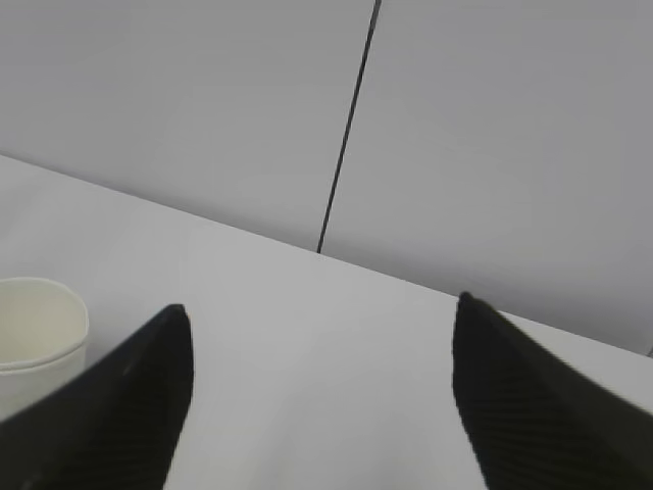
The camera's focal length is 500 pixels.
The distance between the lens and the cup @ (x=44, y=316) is 322 millimetres.
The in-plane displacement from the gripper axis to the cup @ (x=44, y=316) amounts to 175 millimetres to the left and 112 millimetres down.
